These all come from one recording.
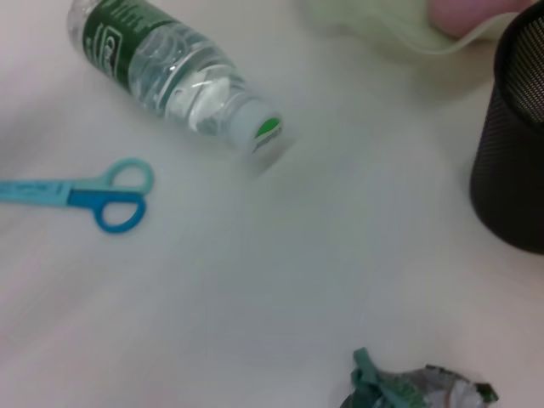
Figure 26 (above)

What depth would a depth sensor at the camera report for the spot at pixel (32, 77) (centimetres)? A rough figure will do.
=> 42
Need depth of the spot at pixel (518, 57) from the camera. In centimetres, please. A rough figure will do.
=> 23
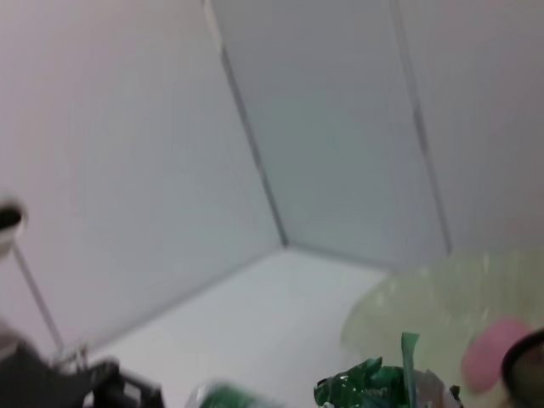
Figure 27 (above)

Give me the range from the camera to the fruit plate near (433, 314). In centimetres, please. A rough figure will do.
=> 54
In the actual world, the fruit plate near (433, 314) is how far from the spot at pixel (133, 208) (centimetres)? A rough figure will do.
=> 49
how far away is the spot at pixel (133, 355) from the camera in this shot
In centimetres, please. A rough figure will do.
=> 71
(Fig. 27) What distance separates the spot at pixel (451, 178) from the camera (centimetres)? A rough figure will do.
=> 55
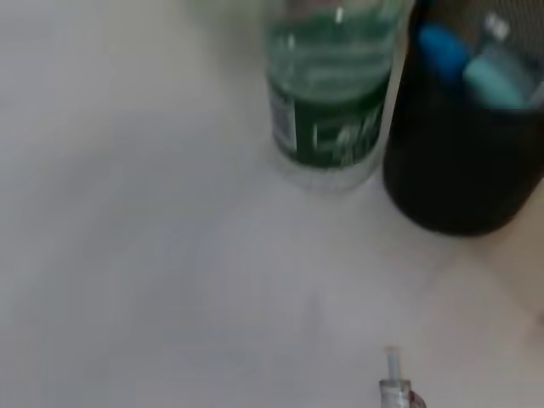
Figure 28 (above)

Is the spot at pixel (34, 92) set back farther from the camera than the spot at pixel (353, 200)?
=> yes
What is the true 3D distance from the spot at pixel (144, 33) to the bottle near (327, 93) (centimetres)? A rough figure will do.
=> 18
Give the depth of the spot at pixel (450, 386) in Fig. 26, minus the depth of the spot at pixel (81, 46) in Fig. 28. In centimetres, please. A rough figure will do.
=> -9
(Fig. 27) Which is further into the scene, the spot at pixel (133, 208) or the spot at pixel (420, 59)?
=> spot at pixel (133, 208)
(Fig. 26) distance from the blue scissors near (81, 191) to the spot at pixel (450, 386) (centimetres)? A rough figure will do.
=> 26
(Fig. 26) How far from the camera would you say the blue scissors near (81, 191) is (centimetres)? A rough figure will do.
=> 35
